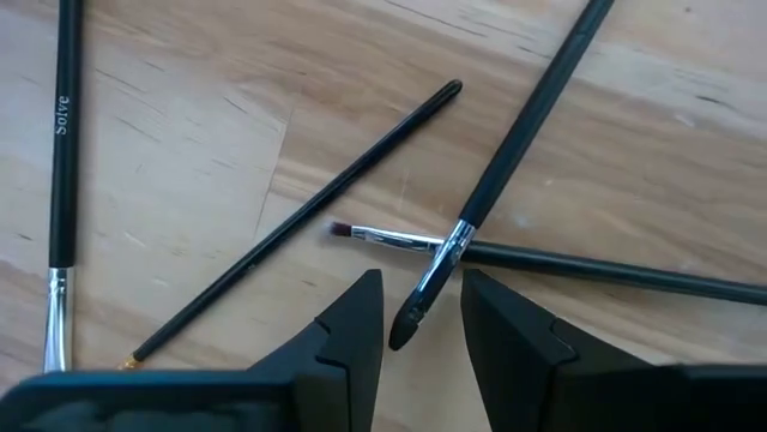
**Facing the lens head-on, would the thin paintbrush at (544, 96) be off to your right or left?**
Left

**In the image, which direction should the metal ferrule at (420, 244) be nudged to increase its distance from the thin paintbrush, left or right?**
Left

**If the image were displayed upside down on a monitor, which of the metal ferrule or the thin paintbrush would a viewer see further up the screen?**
The metal ferrule

